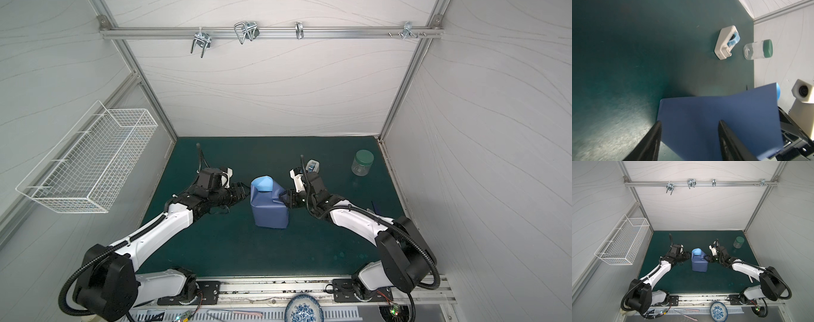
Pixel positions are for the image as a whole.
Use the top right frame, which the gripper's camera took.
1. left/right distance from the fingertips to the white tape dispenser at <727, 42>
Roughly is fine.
Right 14 centimeters.
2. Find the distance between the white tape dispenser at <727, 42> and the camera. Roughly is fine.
34 centimeters.
